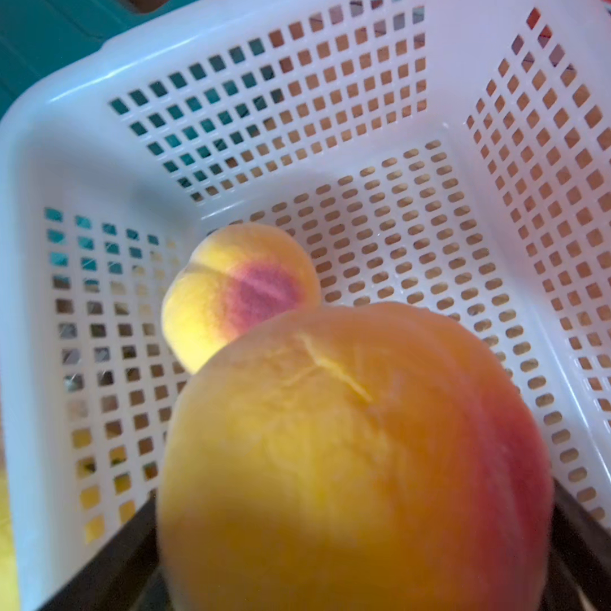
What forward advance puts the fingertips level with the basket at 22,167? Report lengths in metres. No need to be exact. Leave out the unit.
0.11

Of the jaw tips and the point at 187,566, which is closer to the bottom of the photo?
the point at 187,566

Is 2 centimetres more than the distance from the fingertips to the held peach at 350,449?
no

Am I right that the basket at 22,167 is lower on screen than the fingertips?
no

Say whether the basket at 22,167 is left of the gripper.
yes

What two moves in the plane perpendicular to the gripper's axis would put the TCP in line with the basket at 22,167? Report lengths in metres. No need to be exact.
0.16 left / 0.05 up

